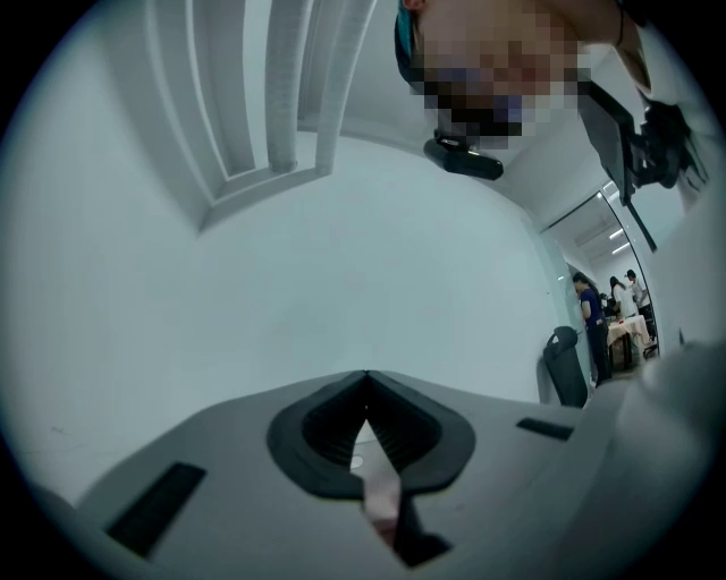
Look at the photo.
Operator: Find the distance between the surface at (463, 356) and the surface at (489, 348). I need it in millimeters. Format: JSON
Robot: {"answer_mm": 177}
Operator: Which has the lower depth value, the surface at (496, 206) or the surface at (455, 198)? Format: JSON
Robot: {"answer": "surface at (455, 198)"}
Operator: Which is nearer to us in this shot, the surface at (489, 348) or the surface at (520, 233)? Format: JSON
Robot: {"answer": "surface at (489, 348)"}
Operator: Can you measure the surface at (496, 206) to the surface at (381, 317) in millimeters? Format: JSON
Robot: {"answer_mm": 1485}
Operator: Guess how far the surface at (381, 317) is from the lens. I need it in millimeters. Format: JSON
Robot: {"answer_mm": 579}
